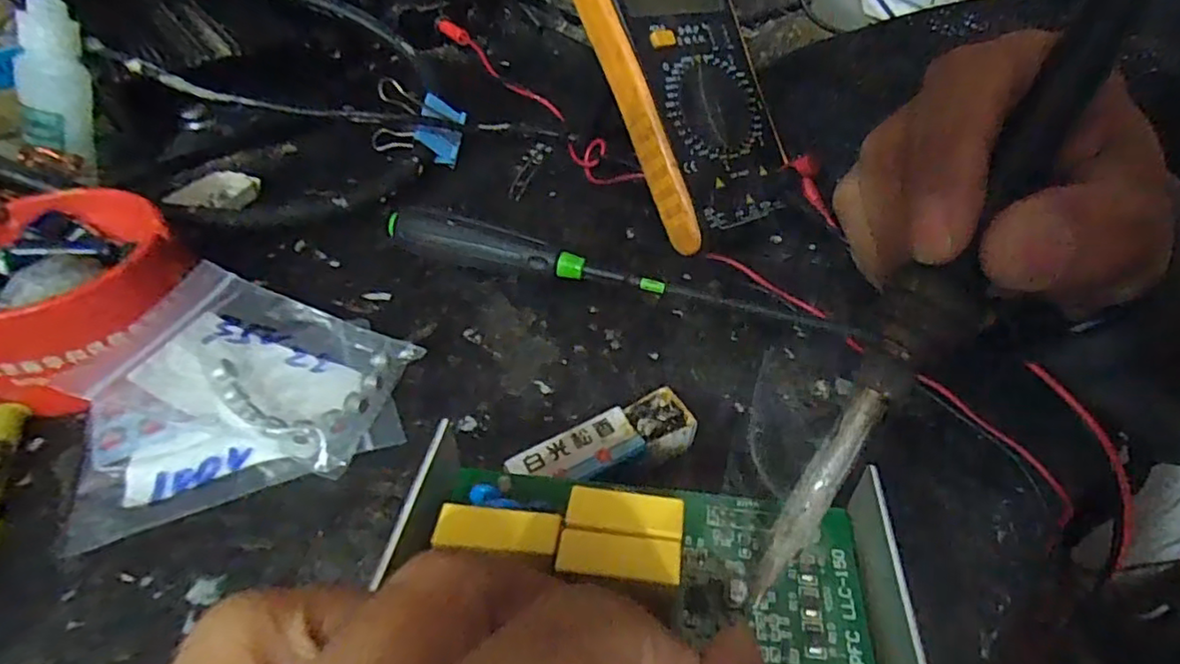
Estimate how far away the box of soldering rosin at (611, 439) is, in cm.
22.5
